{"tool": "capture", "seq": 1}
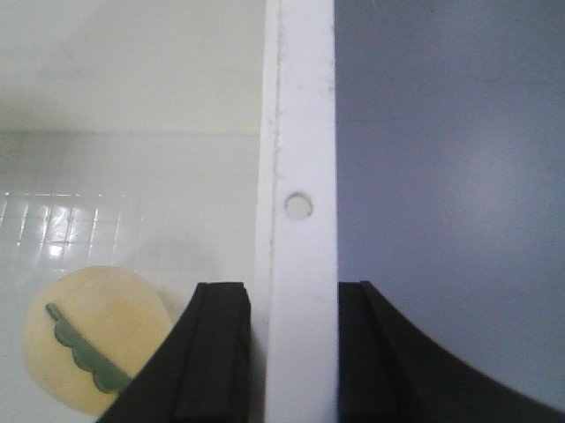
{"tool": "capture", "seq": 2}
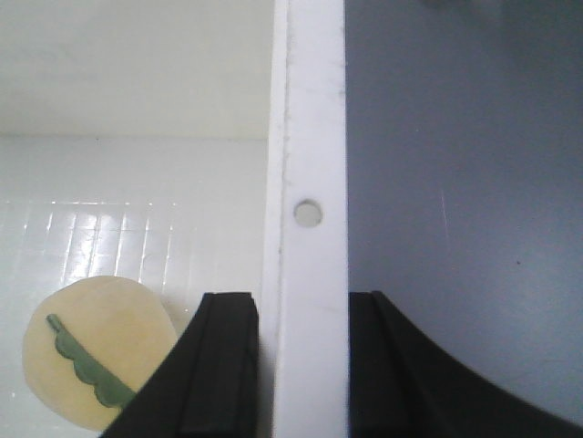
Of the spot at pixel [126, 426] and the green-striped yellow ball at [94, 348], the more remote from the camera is the green-striped yellow ball at [94, 348].
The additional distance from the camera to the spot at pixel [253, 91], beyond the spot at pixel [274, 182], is 197 millimeters.
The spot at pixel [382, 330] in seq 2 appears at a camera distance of 93 millimeters.
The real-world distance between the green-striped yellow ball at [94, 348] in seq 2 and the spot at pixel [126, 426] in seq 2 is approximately 259 millimeters.
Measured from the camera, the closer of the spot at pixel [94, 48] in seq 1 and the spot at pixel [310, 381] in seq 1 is the spot at pixel [310, 381] in seq 1.
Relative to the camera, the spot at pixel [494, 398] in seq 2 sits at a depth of 69 millimeters.
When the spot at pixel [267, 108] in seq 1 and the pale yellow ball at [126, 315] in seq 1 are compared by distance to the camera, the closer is the spot at pixel [267, 108] in seq 1.
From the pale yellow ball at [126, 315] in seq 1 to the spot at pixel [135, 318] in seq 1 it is 6 millimeters.
